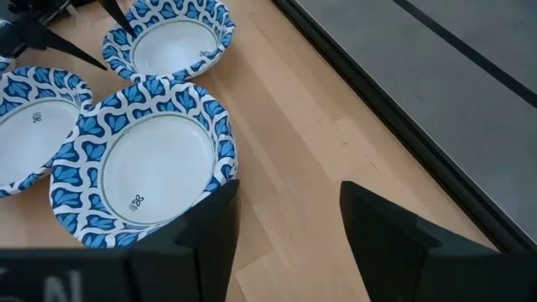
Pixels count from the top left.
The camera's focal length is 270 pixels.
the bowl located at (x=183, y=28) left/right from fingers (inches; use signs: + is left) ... 6
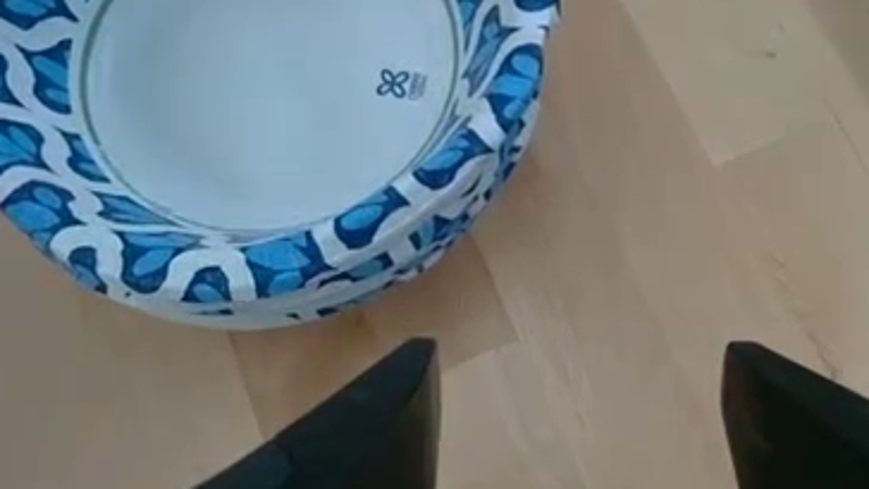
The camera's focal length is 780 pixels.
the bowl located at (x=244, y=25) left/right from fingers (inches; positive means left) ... 4
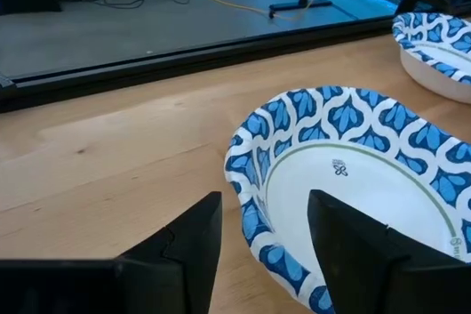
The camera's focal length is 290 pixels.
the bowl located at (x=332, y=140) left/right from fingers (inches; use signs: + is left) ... -3
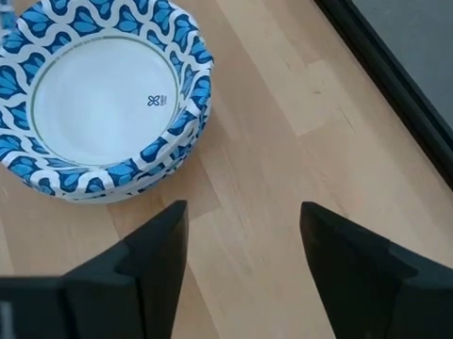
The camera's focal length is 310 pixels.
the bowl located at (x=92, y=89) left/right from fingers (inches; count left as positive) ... 5
